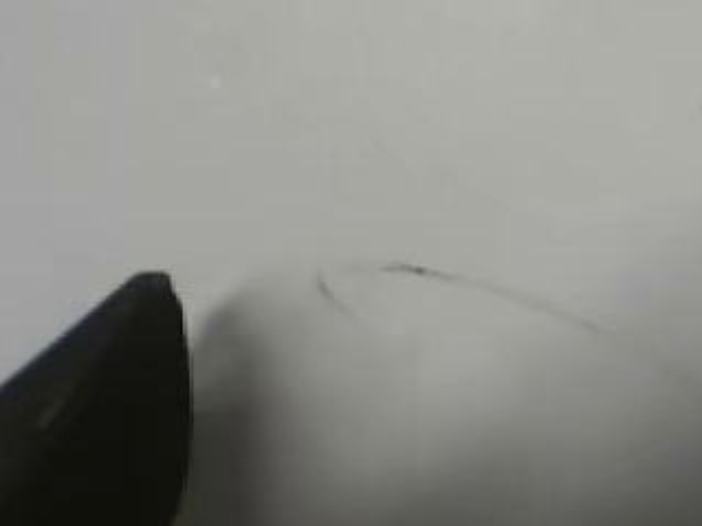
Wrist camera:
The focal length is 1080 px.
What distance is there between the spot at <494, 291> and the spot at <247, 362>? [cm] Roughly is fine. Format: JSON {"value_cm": 3}
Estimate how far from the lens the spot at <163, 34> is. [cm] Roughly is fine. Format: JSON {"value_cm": 16}
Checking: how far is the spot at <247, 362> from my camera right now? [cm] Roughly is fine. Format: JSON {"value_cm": 14}
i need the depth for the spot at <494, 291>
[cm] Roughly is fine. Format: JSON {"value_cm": 14}
